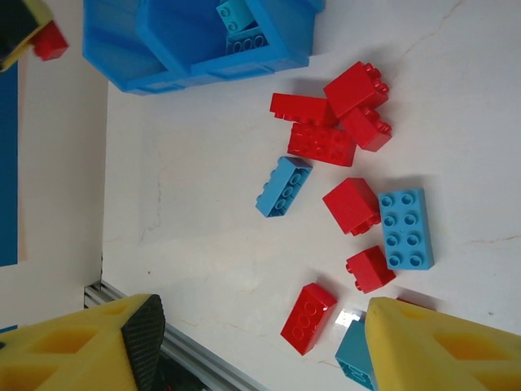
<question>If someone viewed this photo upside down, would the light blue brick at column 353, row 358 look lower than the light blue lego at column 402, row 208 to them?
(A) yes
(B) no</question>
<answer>B</answer>
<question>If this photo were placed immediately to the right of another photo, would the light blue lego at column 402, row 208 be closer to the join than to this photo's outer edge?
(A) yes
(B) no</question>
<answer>B</answer>
